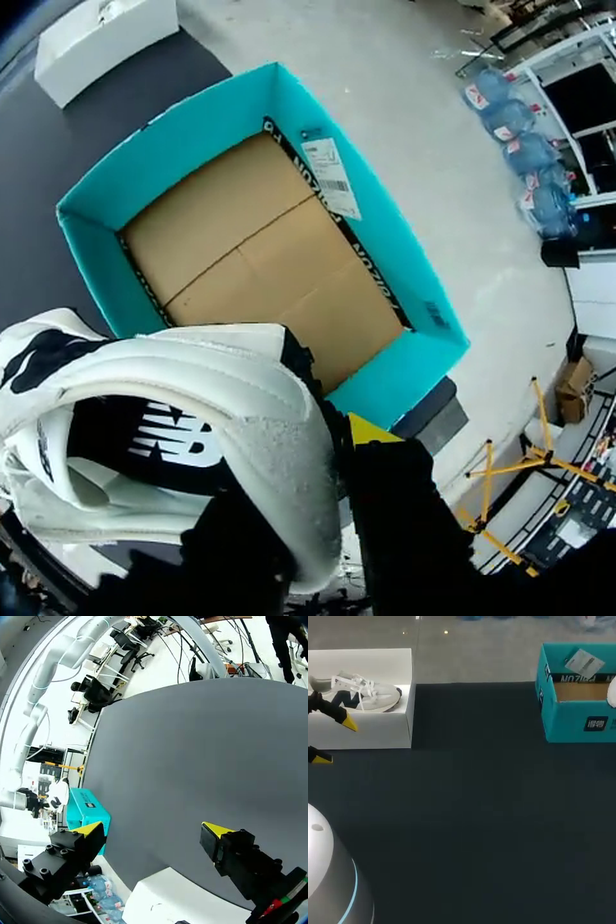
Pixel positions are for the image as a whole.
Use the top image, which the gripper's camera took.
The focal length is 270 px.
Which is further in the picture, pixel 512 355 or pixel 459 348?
pixel 512 355

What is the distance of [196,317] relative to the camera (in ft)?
1.162

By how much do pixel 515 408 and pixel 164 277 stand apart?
230.4 centimetres

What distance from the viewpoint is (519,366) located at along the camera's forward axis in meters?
1.507

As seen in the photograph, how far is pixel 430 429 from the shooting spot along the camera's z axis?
0.451 m

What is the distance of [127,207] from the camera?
28.7 cm

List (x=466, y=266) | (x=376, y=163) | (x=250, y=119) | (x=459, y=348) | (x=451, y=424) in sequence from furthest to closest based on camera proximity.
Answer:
(x=466, y=266)
(x=376, y=163)
(x=451, y=424)
(x=250, y=119)
(x=459, y=348)

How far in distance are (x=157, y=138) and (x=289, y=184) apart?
7.99 inches

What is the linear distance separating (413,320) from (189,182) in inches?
15.02

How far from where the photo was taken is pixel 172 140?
9.28 inches

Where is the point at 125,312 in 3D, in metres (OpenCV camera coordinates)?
(-0.186, 0.003, 0.228)

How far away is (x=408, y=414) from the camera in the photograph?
435mm

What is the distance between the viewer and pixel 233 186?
1.149 ft

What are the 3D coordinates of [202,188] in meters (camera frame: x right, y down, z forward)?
(-0.155, -0.173, 0.342)

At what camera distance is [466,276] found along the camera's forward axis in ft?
4.431

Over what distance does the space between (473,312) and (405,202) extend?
0.761 metres

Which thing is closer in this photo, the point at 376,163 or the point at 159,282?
the point at 159,282
